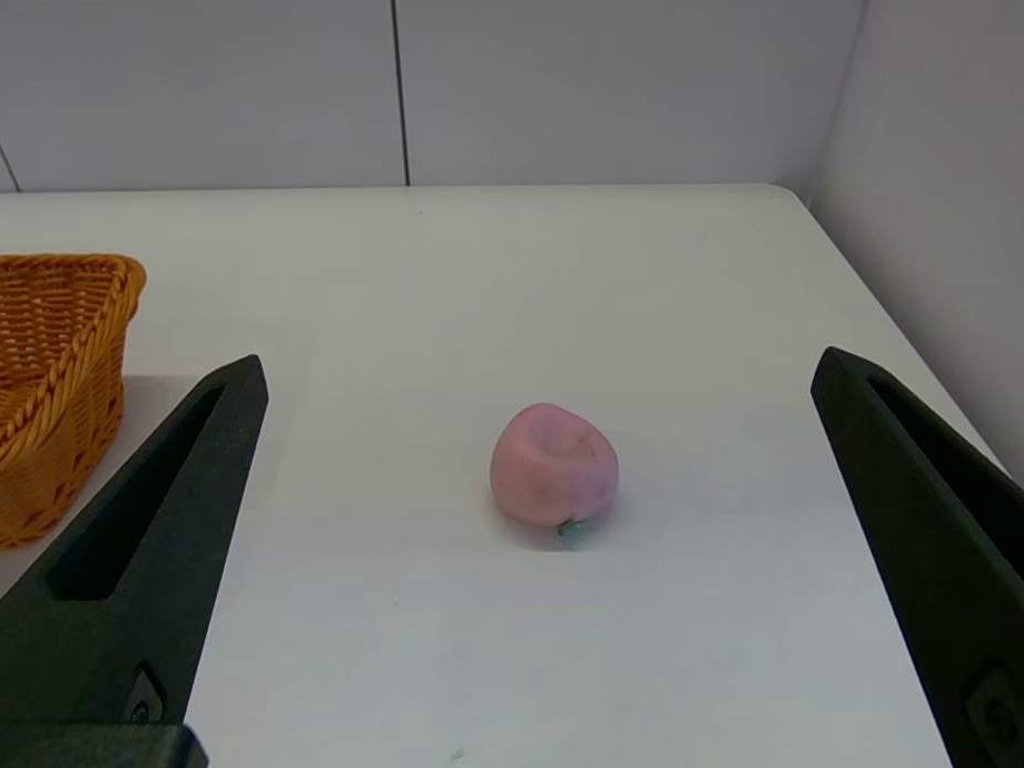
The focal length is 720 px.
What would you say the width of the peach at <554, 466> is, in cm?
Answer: About 5.9 centimeters
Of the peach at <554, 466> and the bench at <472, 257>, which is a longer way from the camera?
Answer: The bench
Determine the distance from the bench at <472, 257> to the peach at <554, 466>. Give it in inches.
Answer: About 11.9 inches
